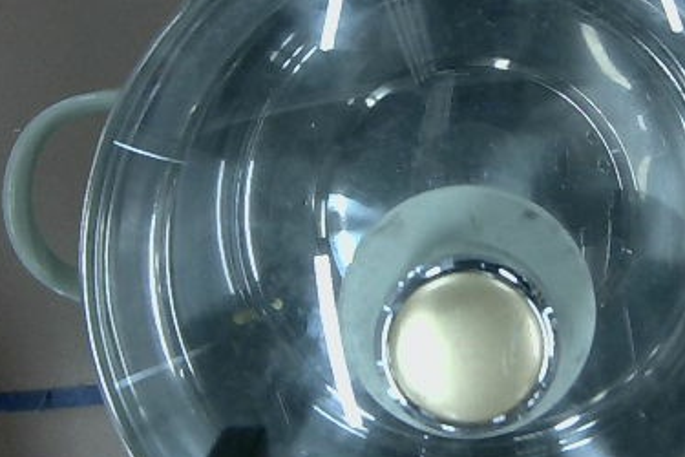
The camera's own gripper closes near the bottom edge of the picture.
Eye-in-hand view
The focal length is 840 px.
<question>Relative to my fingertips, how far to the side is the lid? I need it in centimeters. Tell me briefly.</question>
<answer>For the lid: 0.7 centimeters left.</answer>
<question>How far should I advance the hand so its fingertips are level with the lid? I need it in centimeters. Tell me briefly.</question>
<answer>7.0 centimeters in the pointing direction.</answer>
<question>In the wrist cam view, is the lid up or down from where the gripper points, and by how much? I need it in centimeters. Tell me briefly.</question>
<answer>Should be 3.3 centimeters up.</answer>
